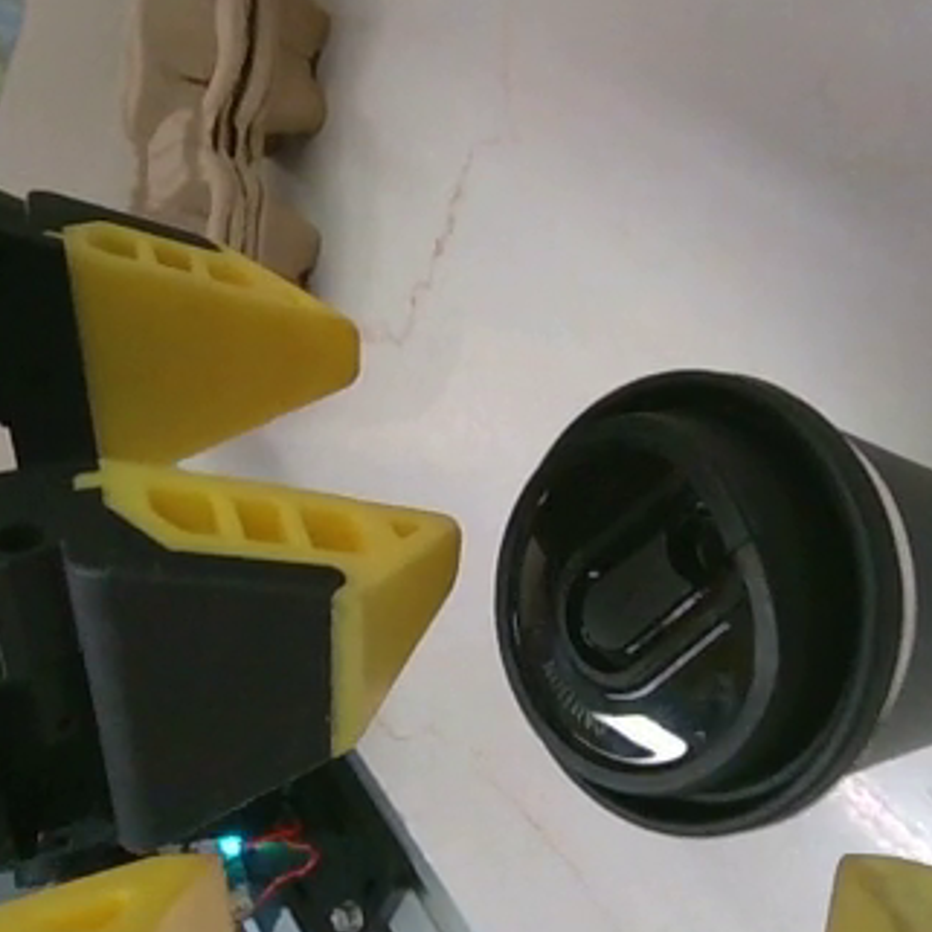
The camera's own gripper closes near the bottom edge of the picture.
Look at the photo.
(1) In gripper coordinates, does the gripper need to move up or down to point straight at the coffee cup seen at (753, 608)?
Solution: Down.
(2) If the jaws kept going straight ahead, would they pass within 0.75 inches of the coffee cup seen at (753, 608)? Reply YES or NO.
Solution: NO.
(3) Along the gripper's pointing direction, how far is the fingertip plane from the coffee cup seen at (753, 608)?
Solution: 3.7 inches.
